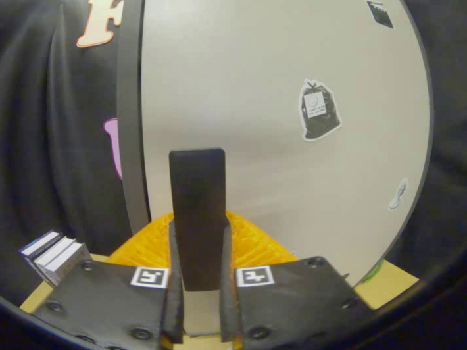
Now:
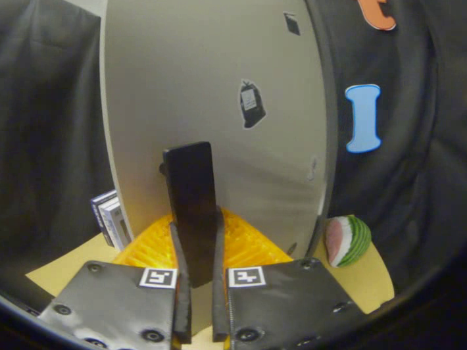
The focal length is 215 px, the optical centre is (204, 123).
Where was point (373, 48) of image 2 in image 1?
hidden
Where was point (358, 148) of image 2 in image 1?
hidden
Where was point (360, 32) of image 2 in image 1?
hidden
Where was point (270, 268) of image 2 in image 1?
on the gripper
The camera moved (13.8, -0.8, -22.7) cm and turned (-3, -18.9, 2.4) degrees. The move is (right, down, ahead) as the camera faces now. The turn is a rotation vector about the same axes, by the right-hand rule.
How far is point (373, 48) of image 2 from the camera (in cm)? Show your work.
In image 1: hidden, so can't triangulate
Estimated depth ≈ 61.8 cm
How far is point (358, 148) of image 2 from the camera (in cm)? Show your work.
In image 1: hidden, so can't triangulate
Estimated depth ≈ 70.0 cm
